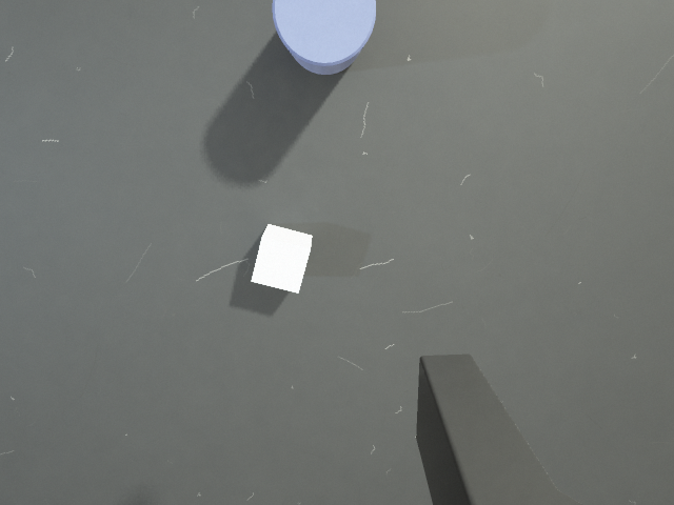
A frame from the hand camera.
Operator: Distance of the cylinder @ (324, 31) from the lens, in millimeters?
Robot: roughly 175 millimetres
Operator: is the camera less than 100 millimetres away from the block @ (282, 258)
Answer yes or no.
Robot: no
Operator: What's the distance between the block @ (282, 258) and the cylinder @ (324, 31), in millimeters?
Robot: roughly 111 millimetres
Operator: Tell me how far into the scene point (410, 263) sits, measured from the camera. (in millimeters)
Robot: roughly 270 millimetres
Operator: What's nearer the camera in this picture, point (224, 211) or point (567, 411)?
Robot: point (224, 211)
Operator: Could you estimate how far point (83, 347) is from the camera, in millimeters?
Robot: roughly 283 millimetres
